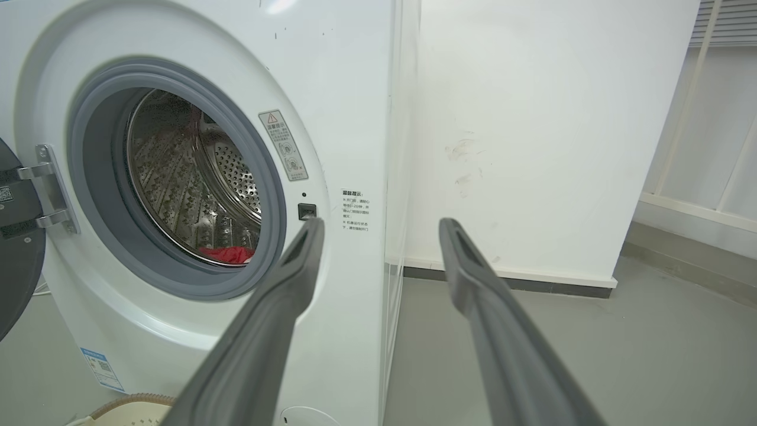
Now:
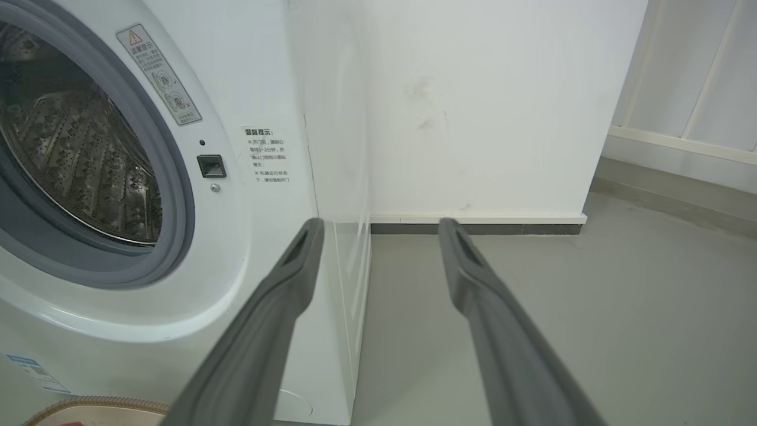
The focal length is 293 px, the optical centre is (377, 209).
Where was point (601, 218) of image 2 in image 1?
[633, 284]
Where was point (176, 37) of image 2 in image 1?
[308, 125]
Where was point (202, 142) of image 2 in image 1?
[304, 194]
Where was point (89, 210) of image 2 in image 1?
[170, 230]
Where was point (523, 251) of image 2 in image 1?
[551, 309]
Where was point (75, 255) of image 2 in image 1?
[168, 268]
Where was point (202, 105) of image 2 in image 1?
[312, 169]
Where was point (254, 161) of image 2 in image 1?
[344, 213]
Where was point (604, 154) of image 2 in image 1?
[636, 219]
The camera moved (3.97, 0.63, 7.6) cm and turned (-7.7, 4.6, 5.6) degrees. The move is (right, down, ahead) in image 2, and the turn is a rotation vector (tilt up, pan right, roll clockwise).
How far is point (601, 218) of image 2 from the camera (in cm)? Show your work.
Same point in image 1: (633, 284)
Lens distortion: too large to triangulate
Depth ~ 104.3 cm
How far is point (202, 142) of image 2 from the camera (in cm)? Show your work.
Same point in image 1: (304, 194)
Lens distortion: small
Without the rotation = (304, 194) rotated by (7.7, -4.6, -5.6) degrees = (274, 162)
Parallax in x = 274 - 202 = 72 px
Pixels from centre = 274 - 377 = -103 px
Depth = (focal length * move right - pixels from centre * move ahead) / parallax = (293 * 3.97 - (-103) * 7.6) / 72 = (1163.21 - (-782.8)) / 72 = 1946.01 / 72 = 27.0 cm
